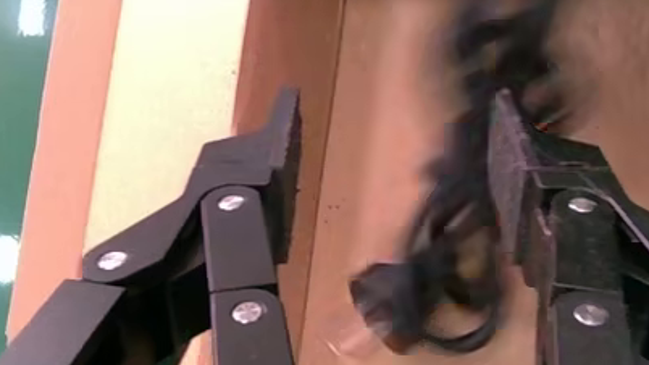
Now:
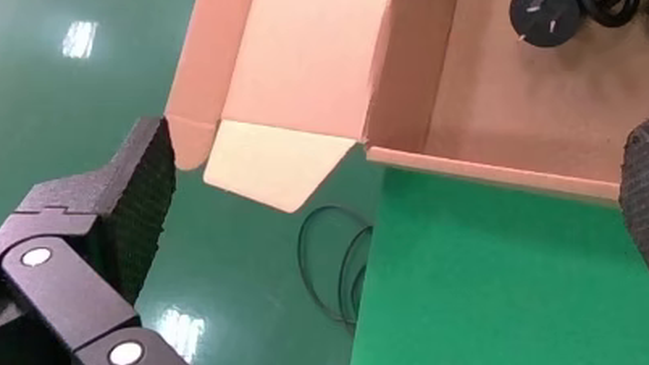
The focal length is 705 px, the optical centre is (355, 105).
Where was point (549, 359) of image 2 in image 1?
out of view
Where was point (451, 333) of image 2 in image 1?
out of view
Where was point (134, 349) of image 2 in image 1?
on the gripper
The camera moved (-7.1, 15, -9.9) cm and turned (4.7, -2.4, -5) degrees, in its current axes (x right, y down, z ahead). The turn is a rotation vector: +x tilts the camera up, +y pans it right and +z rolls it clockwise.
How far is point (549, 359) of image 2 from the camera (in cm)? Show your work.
Match in image 1: out of view, so can't triangulate
Depth ≈ 34.1 cm
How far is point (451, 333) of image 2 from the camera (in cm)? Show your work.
Match in image 1: out of view, so can't triangulate
Depth ≈ 37.3 cm
